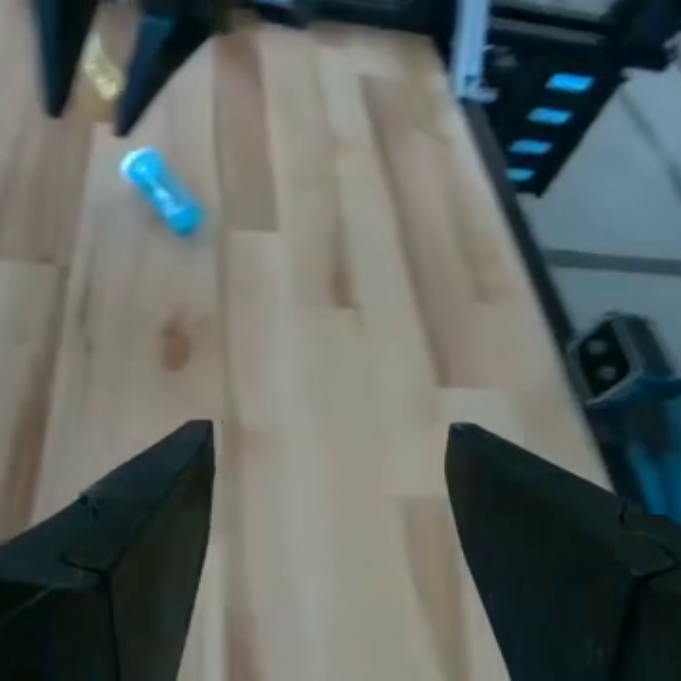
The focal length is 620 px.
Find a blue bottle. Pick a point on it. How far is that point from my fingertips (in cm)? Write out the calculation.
Where the fingertips would meet: at (342, 453), depth ~ 11.0 cm
Blue bottle: at (144, 169), depth ~ 41.1 cm
Ahead = object depth - fingertip depth = 41.1 - 11.0 = 30.1 cm
Right of the fingertips ~ -10.5 cm
Down from the fingertips ~ -13.8 cm
Straight-line distance = sqrt(ahead**2 + right**2 + down**2) = sqrt(30.1**2 + (-10.5)**2 + (-13.8)**2) = 34.7 cm
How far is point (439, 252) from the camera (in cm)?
45.0
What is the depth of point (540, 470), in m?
0.09
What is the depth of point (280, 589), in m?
0.29
